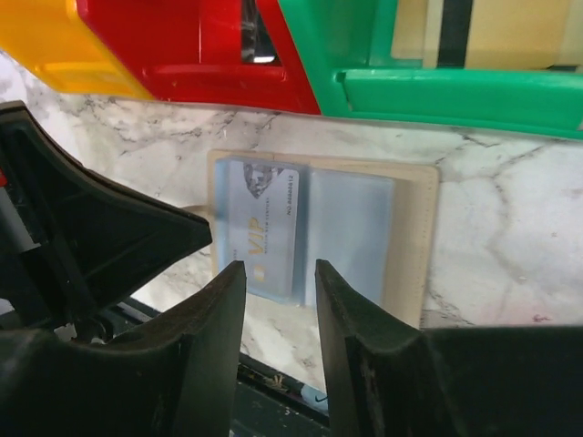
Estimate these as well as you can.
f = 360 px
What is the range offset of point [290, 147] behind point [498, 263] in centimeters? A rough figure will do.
5 centimetres
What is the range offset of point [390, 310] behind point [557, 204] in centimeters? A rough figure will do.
5 centimetres
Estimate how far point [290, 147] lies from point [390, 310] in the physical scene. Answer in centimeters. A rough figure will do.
12 centimetres
